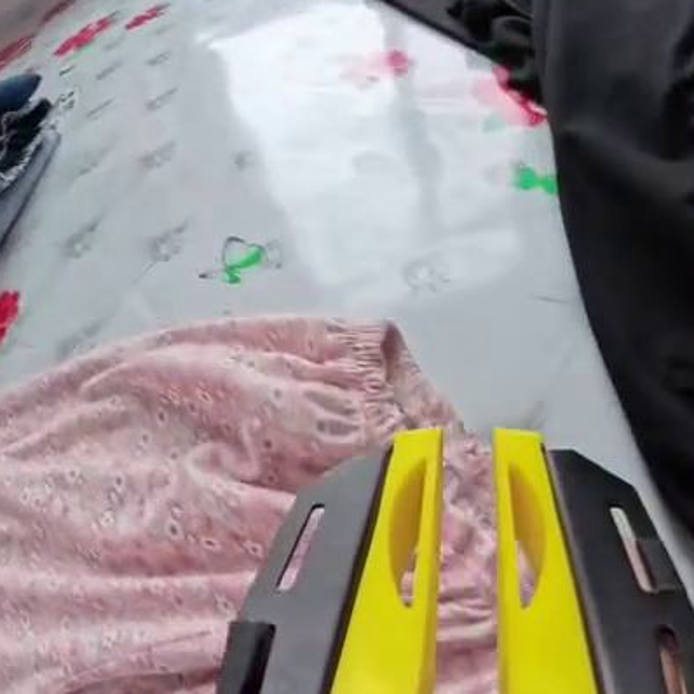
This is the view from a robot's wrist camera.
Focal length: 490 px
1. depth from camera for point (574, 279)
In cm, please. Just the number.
31.6
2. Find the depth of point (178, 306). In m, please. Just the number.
0.393
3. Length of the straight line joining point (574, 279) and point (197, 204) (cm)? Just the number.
33.4
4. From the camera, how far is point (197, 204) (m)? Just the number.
0.452
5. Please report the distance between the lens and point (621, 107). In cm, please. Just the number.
32.2
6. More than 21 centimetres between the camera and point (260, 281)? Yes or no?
Yes
